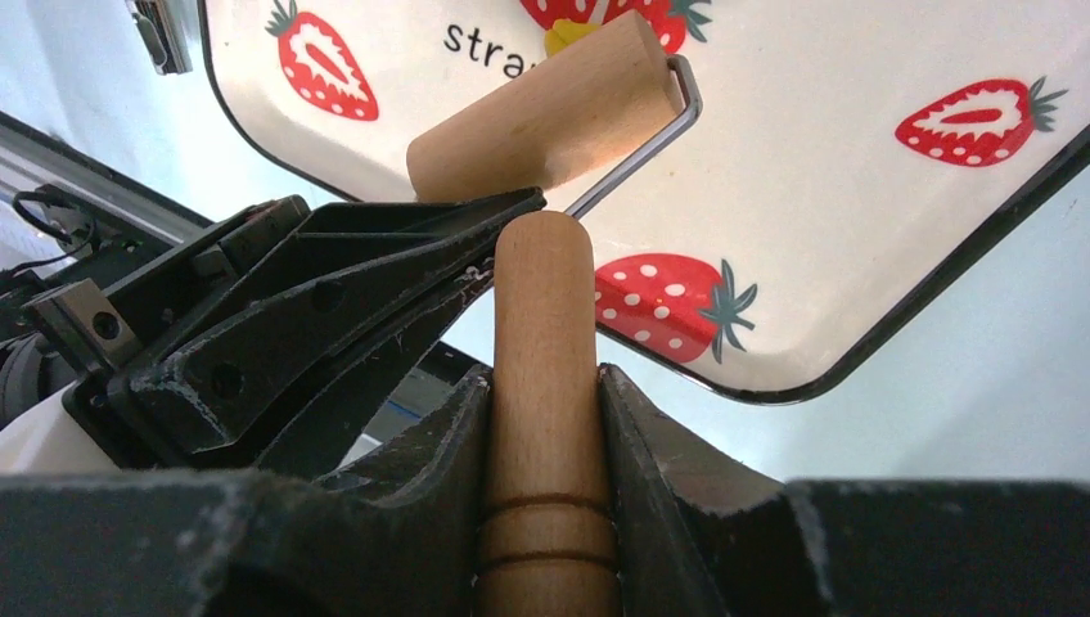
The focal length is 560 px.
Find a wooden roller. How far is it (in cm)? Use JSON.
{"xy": [580, 109], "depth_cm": 16.1}
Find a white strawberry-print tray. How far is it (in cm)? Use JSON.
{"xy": [895, 118], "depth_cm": 20.1}
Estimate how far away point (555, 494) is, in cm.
10.7
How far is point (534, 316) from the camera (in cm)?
13.0
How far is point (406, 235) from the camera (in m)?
0.175
